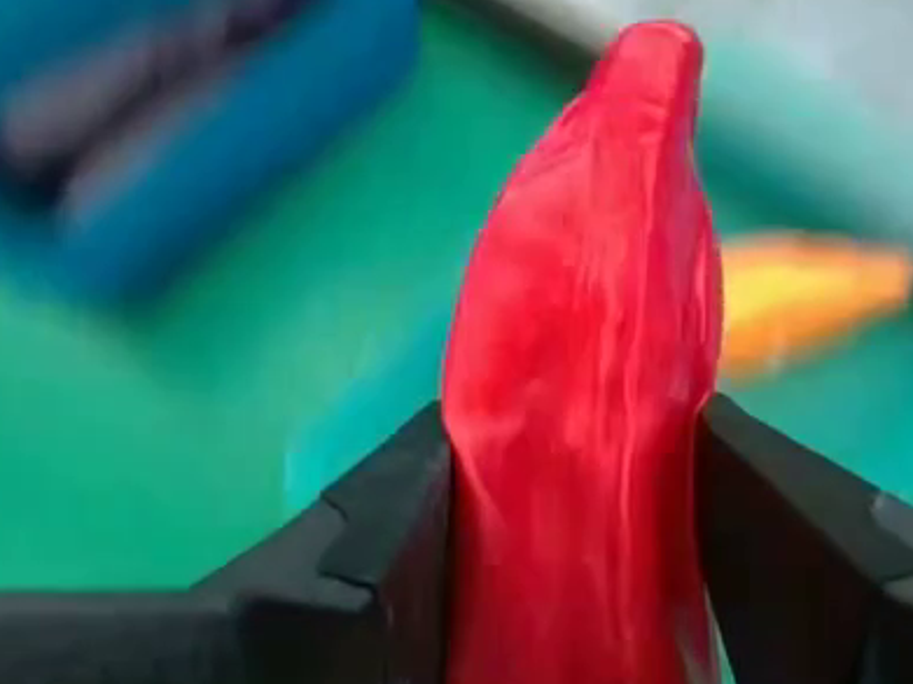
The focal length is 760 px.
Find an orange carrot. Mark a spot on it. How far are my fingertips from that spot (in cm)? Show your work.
Where the fingertips would meet: at (559, 441), depth ≈ 10.9 cm
Orange carrot: at (804, 292), depth ≈ 25.0 cm
Forward = object depth - fingertip depth = 25.0 - 10.9 = 14.1 cm
Right of the fingertips ≈ 9.5 cm
Down from the fingertips ≈ -2.5 cm
Straight-line distance = √(forward² + right² + down²) = √(14.1² + 9.5² + (-2.5)²) = 17.2 cm
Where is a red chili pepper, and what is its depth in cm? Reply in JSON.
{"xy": [587, 360], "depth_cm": 8.5}
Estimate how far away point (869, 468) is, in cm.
23.8
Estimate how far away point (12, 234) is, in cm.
25.7
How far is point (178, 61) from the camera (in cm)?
27.8
